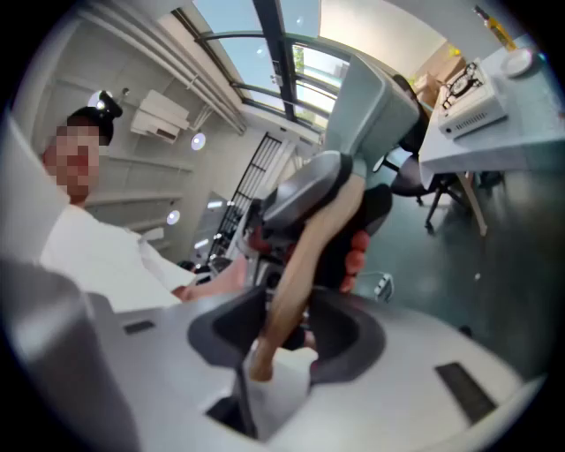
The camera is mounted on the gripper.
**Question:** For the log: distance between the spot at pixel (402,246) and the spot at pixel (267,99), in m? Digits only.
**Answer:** 4.6

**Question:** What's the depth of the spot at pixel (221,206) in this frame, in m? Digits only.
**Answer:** 6.0

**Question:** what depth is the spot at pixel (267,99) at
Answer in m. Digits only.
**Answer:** 3.0

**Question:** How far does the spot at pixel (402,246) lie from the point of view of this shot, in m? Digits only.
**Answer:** 1.0

